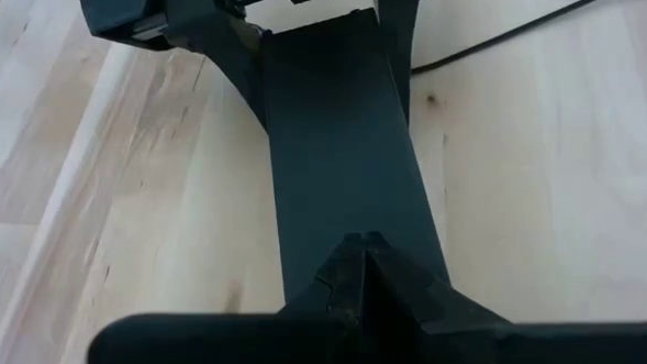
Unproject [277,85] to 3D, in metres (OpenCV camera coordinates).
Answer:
(-0.018, -0.037, 0.136)

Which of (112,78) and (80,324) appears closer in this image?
(80,324)

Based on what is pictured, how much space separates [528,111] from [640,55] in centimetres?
4.9

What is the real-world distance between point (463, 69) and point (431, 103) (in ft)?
0.07

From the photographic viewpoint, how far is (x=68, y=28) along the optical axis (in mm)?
224

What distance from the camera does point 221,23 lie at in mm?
135

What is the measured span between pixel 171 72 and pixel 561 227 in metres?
0.20

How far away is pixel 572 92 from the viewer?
142mm

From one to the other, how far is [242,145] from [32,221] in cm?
11.4

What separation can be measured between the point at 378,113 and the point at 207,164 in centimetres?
8.9

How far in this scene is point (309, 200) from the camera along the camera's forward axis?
115 millimetres

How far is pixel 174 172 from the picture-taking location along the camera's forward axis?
17.1 cm

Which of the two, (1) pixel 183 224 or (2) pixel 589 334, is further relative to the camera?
(1) pixel 183 224

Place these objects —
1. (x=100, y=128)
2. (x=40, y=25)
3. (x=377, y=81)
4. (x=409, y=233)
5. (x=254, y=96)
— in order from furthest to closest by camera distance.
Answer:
(x=40, y=25), (x=100, y=128), (x=254, y=96), (x=377, y=81), (x=409, y=233)

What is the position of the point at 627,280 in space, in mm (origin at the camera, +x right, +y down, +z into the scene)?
(103, 33, 118)

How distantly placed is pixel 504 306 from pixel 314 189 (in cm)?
7.9

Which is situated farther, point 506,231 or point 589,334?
point 506,231

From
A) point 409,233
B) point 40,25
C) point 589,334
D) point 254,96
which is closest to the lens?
point 589,334

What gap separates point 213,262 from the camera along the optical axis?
15.1 cm

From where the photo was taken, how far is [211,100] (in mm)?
182

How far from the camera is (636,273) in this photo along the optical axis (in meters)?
0.12

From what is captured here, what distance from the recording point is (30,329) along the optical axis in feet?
0.53

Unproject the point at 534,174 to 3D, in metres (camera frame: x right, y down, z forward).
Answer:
(0.081, -0.003, 0.135)
